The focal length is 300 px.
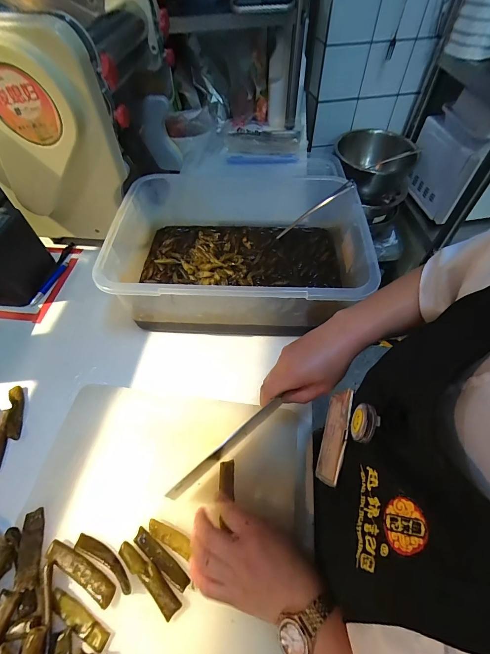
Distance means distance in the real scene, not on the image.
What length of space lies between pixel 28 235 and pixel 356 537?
67.9 cm

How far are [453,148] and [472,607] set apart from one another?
1.251 m

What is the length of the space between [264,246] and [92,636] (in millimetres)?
587

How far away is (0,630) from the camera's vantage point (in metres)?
0.292

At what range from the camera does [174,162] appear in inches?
30.89

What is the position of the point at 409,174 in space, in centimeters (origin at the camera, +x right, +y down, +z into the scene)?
(60.0, -55.6, 110.7)

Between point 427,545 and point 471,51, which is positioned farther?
point 471,51

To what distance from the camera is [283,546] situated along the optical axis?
30.3 centimetres

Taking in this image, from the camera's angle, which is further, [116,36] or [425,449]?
[116,36]

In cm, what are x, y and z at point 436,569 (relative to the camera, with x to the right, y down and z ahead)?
(10.8, 13.6, 17.1)

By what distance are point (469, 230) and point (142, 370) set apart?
4.128 feet

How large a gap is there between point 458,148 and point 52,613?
141.3cm

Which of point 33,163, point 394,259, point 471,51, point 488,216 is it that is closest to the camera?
point 33,163

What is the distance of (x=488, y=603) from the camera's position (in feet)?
0.478

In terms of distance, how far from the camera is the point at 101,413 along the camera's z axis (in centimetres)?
45.1

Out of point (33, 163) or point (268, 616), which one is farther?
point (33, 163)

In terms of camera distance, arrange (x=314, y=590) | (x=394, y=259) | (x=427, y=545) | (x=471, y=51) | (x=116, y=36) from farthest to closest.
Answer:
(x=394, y=259) > (x=471, y=51) > (x=116, y=36) > (x=314, y=590) > (x=427, y=545)

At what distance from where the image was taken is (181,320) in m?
0.499

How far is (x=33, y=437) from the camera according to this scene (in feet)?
1.441

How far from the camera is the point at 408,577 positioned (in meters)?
0.182

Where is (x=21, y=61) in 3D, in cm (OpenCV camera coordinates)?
(-27.1, -32.2, 36.8)

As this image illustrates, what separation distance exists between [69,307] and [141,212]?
0.730ft

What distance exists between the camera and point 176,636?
300 millimetres
